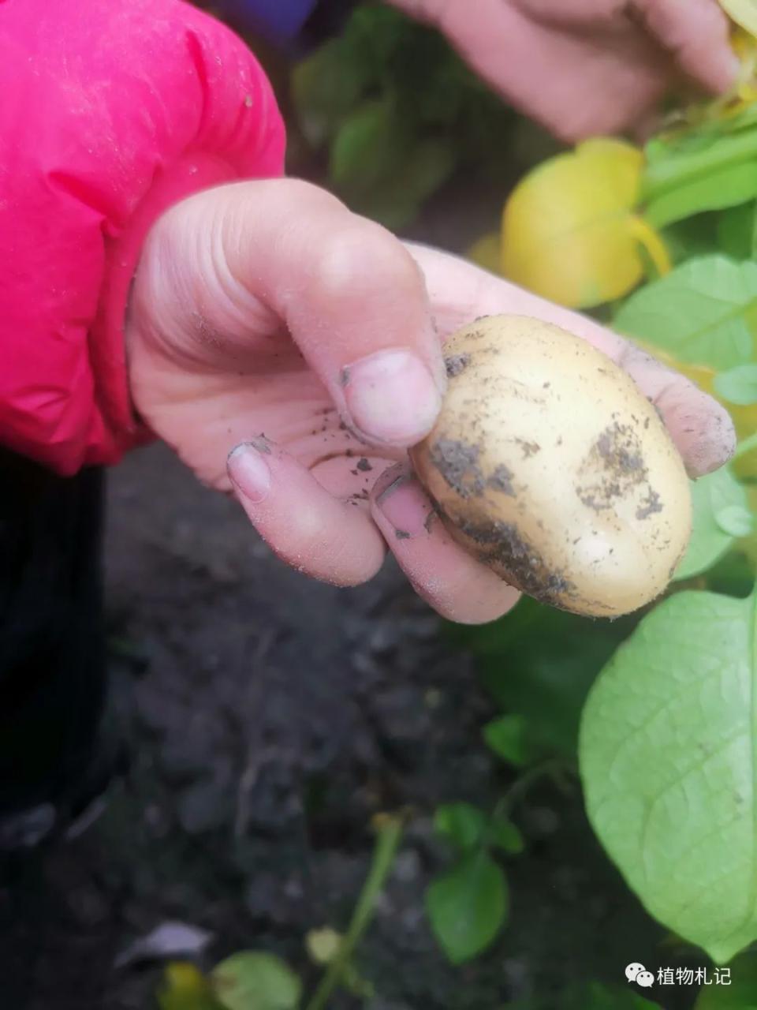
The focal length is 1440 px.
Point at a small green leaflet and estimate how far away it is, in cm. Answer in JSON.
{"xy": [467, 906], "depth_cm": 31.7}
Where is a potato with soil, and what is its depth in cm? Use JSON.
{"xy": [556, 469], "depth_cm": 21.3}
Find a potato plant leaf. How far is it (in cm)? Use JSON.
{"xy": [579, 226], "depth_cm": 28.6}
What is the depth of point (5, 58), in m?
0.220
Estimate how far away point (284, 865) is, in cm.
35.7
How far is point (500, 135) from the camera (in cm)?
40.3
